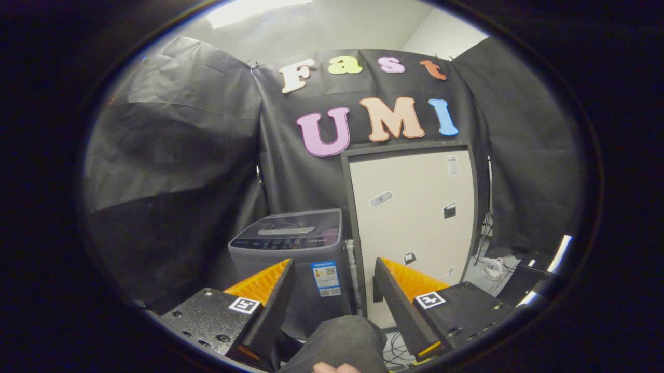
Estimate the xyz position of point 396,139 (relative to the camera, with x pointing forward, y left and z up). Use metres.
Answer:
(0.381, -0.148, 0.153)

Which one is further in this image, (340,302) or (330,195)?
(330,195)

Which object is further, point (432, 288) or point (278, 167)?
point (278, 167)

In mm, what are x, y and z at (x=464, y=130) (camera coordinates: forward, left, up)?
(342, -357, 200)

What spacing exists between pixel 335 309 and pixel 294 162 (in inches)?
15.28

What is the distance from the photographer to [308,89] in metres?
0.382

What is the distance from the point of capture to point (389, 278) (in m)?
0.100

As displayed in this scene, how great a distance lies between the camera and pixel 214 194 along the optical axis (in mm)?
346

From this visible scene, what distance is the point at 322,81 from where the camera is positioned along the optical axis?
373 millimetres

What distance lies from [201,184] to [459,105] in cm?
72.9

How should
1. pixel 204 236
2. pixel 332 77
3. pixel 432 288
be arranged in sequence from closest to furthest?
pixel 432 288
pixel 204 236
pixel 332 77

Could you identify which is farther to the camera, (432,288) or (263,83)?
(263,83)

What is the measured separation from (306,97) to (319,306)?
1.723 ft

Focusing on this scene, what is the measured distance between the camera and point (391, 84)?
0.351 m

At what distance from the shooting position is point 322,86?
0.378m

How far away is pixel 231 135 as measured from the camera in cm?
36.8

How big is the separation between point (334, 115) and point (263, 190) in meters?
0.296

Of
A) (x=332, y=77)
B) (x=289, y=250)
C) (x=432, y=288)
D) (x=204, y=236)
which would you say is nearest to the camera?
(x=432, y=288)

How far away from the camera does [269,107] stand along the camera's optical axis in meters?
0.398

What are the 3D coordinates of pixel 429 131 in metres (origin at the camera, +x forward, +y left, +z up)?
(0.364, -0.240, 0.182)

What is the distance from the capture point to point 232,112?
0.360 metres

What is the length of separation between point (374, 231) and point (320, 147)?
1.007 feet

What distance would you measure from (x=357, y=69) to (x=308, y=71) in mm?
140
